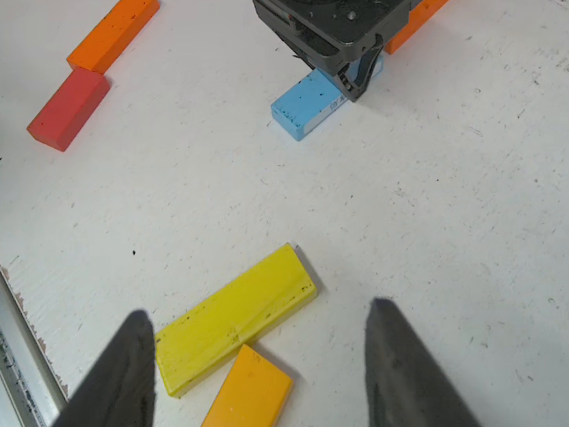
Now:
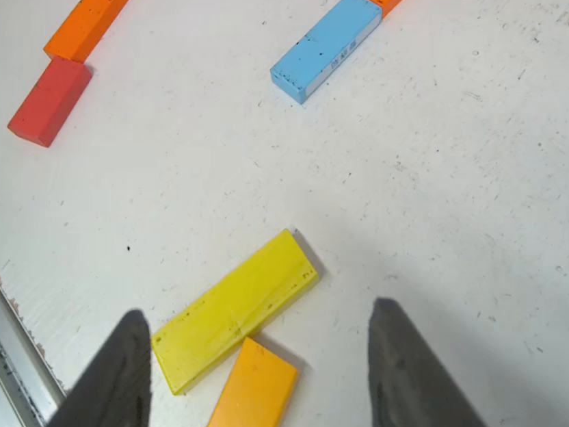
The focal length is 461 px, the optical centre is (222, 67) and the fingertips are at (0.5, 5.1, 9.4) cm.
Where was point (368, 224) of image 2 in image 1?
[367, 245]
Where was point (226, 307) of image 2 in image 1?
[225, 314]
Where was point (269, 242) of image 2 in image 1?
[270, 255]
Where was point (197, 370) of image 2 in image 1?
[194, 373]
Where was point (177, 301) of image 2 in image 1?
[178, 306]
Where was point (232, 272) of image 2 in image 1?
[233, 281]
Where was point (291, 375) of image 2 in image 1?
[285, 384]
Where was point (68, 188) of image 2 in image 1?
[80, 191]
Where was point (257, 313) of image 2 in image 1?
[255, 322]
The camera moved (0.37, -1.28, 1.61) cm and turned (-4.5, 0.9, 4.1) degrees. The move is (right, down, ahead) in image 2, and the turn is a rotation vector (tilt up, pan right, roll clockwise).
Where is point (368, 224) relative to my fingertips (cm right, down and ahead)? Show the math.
In image 1: (367, 245)
Lens distortion: small
With the camera's turn undone = (367, 245) rotated by (4.5, -0.9, -4.1) degrees = (366, 194)
Disparity in y = 194 − 224 = -30 px
Pixels from centre = 194 − 67 = 127 px
Depth = (focal length × move down − pixels from centre × move ahead) ÷ disparity = (461 × (-1.28) − 127 × 1.61) ÷ (-30) = (-590.08 − 204.47) ÷ (-30) = -794.55 ÷ (-30) = 26.5 cm
Right of the camera ≈ 8.3 cm
Down from the camera ≈ 8.4 cm
From the fingertips = (right, down, depth) − fingertips = (8.3, 8.4, 26.5) − (0.5, 5.1, 9.4) = (7.8, 3.3, 17.1) cm
Between the fingers? no
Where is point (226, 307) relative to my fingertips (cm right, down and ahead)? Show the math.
In image 1: (225, 314)
Lens distortion: small
With the camera's turn undone = (225, 314) rotated by (4.5, -0.9, -4.1) degrees = (234, 269)
Disparity in y = 269 − 307 = -38 px
Pixels from centre = 269 − 67 = 202 px
Depth = (focal length × move down − pixels from centre × move ahead) ÷ disparity = (461 × (-1.28) − 202 × 1.61) ÷ (-38) = (-590.08 − 325.22) ÷ (-38) = -915.3 ÷ (-38) = 24.1 cm
Right of the camera ≈ 0.1 cm
Down from the camera ≈ 11.7 cm
From the fingertips = (right, down, depth) − fingertips = (0.1, 11.7, 24.1) − (0.5, 5.1, 9.4) = (-0.4, 6.6, 14.7) cm
Between the fingers? no
